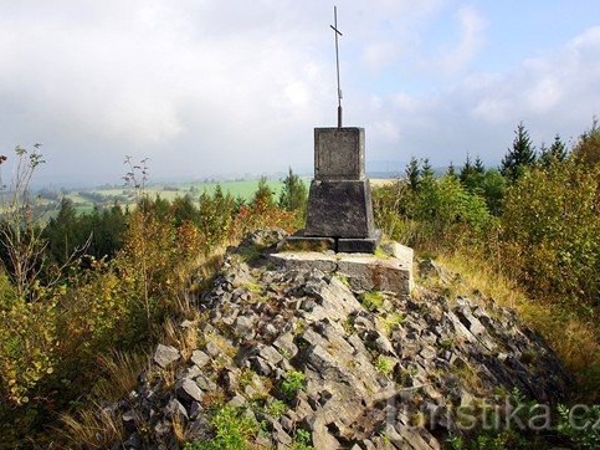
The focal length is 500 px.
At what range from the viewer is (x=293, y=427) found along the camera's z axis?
4.31 metres

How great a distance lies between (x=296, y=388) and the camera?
4.71 meters

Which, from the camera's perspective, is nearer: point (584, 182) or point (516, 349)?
point (516, 349)

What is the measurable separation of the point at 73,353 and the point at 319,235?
3.94 meters

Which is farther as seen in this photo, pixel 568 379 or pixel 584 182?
pixel 584 182

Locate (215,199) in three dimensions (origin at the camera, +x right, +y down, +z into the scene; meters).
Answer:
(-4.13, -1.23, 24.13)

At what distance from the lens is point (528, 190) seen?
12.4 metres

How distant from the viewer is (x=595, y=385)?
652cm

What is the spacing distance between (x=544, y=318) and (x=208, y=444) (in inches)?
247

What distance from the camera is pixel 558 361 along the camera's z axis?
7.04 metres

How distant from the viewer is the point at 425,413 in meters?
4.96

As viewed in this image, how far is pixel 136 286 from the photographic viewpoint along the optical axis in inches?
358

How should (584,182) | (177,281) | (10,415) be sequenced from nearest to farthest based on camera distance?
(10,415) < (177,281) < (584,182)

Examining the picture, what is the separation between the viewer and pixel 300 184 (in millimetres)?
42899

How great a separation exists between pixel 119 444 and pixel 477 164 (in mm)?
35293

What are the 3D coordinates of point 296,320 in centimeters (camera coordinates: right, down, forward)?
(-5, 111, 577)

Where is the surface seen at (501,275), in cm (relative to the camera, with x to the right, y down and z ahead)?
(375, 94, 936)

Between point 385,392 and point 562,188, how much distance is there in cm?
837

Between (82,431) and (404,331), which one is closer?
(82,431)

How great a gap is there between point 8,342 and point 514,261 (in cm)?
881

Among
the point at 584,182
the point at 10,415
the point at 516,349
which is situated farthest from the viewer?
the point at 584,182

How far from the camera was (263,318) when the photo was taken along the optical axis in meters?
5.86

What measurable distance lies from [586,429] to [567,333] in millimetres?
3604
